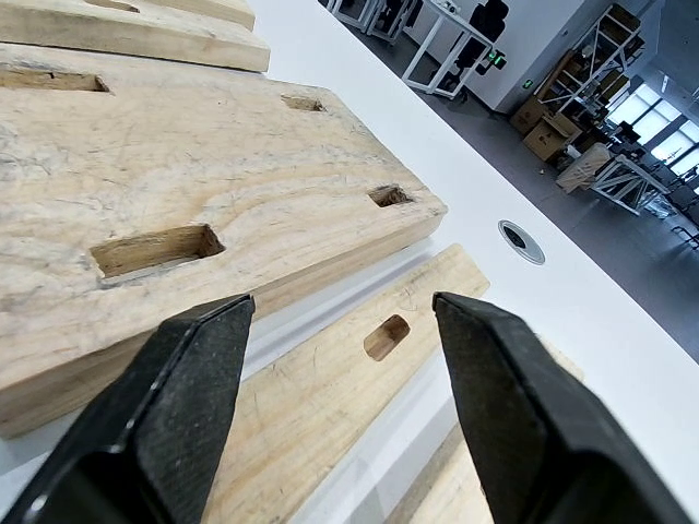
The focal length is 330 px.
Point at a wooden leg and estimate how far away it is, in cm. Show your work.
Location: (318, 399)
Opposite edges: (292, 351), (372, 420)
Apparent size = √((372 - 292)² + (420 - 351)²) = 106 px
Physical size ≈ 3.6 cm
Distance = focal length × physical size / apparent size = 330 × 3.6 / 106 = 11.2 cm
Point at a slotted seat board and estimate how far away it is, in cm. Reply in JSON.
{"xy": [198, 176], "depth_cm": 13.0}
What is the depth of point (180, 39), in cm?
20.5
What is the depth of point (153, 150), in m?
0.128
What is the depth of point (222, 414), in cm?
8.3
